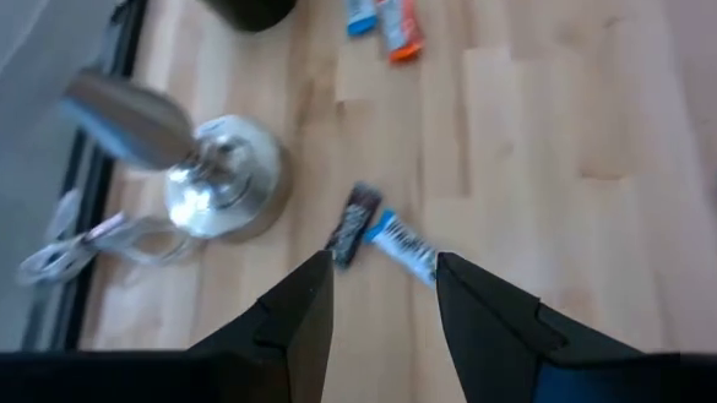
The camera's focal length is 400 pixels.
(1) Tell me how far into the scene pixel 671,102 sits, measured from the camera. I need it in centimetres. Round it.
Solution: Around 34 centimetres.
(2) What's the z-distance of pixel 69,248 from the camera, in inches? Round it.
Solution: The depth is 15 inches.
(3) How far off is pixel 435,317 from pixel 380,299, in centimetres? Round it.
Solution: Best guess: 5 centimetres.
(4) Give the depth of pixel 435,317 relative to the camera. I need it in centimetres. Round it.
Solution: Somewhere near 34 centimetres.
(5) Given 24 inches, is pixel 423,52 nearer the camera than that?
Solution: yes
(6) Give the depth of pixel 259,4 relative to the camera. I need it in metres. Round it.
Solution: 0.42 metres from the camera.
